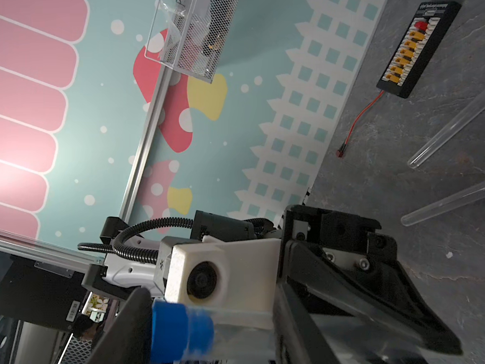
Can you tell me the distance from the gripper's fingers to the capped tube near (458, 121)? [inches] A rough figure will do. Answer in JSON.

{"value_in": 17}

What depth does the camera see the blue stopper near (180, 329) at? [inches] A rough figure will do. Answer in JSON.

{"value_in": 3}

